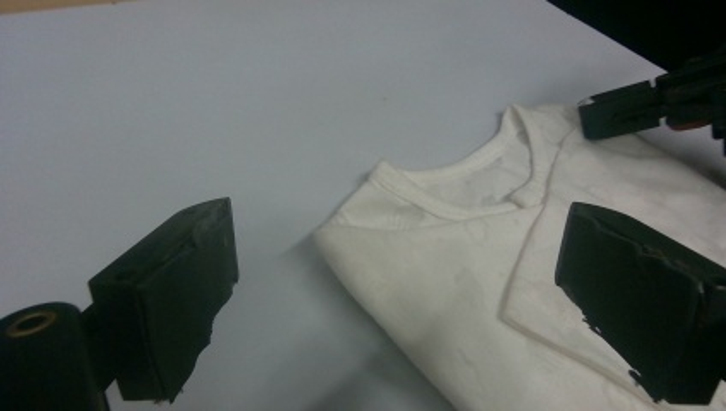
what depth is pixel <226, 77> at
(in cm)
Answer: Approx. 20.8cm.
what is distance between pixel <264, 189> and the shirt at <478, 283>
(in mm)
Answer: Approx. 99mm.
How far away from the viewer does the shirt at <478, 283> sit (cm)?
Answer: Approx. 14.6cm.
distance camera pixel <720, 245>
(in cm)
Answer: Approx. 20.7cm.
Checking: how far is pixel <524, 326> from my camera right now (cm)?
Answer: Approx. 13.4cm.
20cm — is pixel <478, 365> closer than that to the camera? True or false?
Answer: True.
